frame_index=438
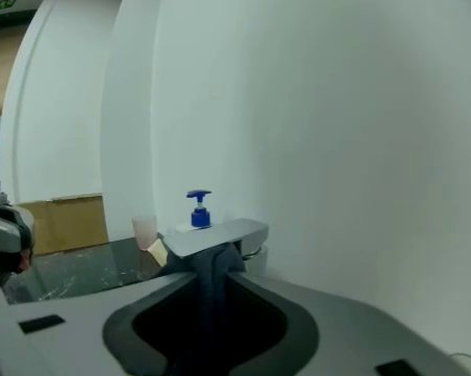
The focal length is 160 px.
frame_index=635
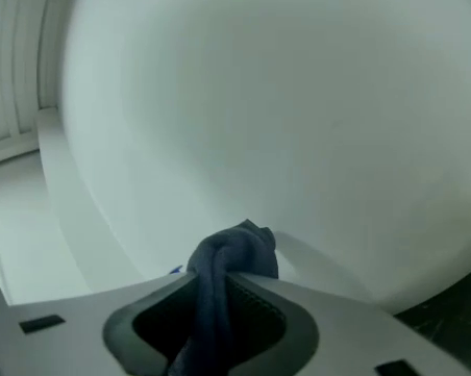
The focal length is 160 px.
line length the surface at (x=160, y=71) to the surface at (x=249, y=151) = 16.3 cm
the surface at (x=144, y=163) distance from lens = 25.0 cm
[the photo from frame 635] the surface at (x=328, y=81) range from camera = 9.8 cm
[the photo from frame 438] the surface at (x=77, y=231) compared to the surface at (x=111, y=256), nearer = the surface at (x=111, y=256)
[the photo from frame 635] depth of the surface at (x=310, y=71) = 10.1 cm
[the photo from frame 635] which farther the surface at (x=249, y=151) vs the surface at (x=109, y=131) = the surface at (x=109, y=131)
